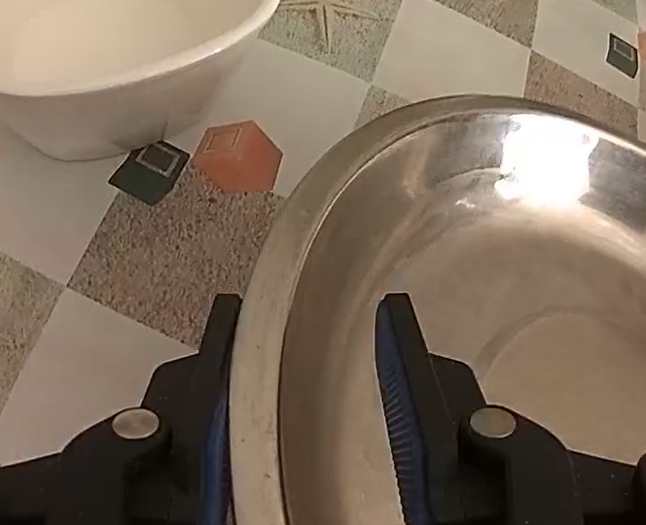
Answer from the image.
[request] Can you tell how far the spot at (565, 335) is from the camera?
(1) 18 cm
(2) 10 cm
[reply] (1)
[request] Can you tell how far the spot at (400, 367) is from the camera?
(1) 7 cm
(2) 10 cm
[reply] (2)
[request] Can you tell how far the spot at (89, 318) is from the camera?
(1) 11 cm
(2) 17 cm
[reply] (2)
[request] Can you tell how far the spot at (556, 386) is from the camera?
(1) 17 cm
(2) 36 cm
[reply] (1)
[request] Can you tell how far the spot at (629, 416) is from the camera?
(1) 17 cm
(2) 8 cm
(3) 2 cm
(4) 4 cm
[reply] (1)
[request] Can you tell how far the spot at (408, 400) is from the camera?
(1) 13 cm
(2) 9 cm
[reply] (2)
